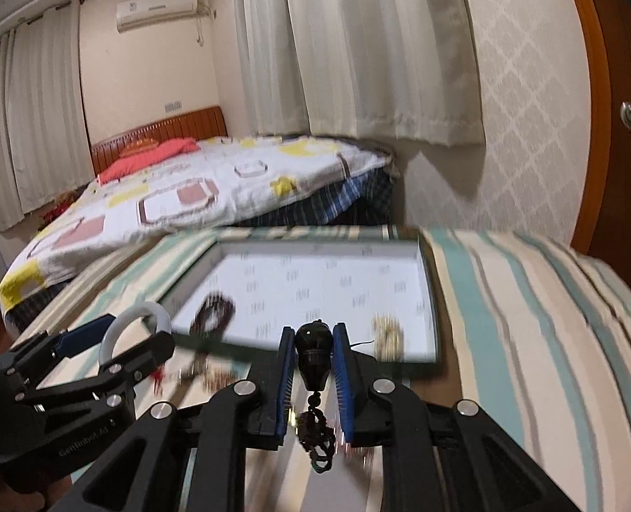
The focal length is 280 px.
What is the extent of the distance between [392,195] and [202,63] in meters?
2.498

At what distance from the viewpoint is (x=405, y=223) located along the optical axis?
109.6cm

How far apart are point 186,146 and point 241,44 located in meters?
0.950

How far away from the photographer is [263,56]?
3.967ft

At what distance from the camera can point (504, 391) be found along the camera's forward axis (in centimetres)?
18.4

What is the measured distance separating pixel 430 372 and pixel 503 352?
0.308 feet

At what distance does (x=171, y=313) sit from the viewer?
32.8 centimetres

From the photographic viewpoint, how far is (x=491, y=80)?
545 millimetres

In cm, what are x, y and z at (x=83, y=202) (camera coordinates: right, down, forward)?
(-138.2, -34.3, 117.7)

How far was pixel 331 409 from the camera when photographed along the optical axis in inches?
8.06

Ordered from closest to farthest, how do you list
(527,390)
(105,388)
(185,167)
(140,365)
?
(105,388) < (140,365) < (527,390) < (185,167)

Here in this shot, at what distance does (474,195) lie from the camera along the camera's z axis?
77.1cm

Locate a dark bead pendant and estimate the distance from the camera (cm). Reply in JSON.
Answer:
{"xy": [315, 353], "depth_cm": 11.0}

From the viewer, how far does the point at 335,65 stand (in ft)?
2.867

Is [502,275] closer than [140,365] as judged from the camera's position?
No

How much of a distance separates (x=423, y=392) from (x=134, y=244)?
2.329 feet

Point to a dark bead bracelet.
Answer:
[213, 315]

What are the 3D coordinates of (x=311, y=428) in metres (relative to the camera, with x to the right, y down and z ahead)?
(-0.002, 0.068, 0.094)

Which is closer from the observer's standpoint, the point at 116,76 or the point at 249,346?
the point at 249,346
